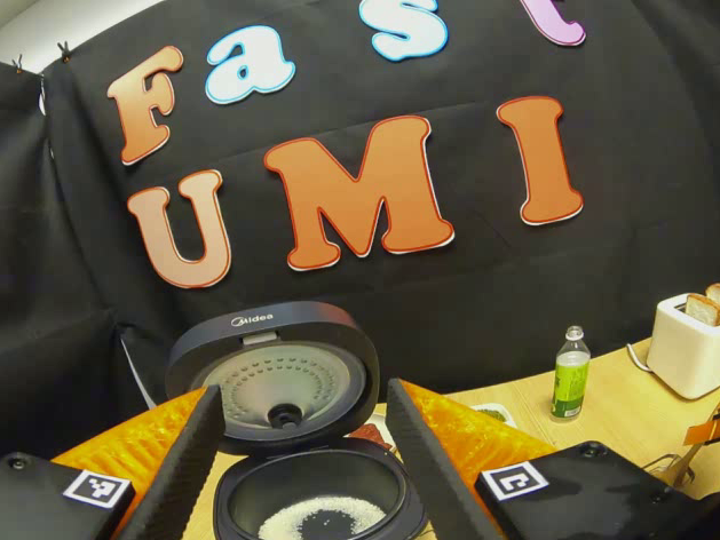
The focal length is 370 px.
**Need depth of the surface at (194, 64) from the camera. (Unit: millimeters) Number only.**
697

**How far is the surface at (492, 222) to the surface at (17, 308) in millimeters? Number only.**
1081

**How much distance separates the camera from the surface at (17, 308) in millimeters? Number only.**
571

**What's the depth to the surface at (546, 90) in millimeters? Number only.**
620

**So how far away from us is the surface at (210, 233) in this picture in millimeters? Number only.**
776

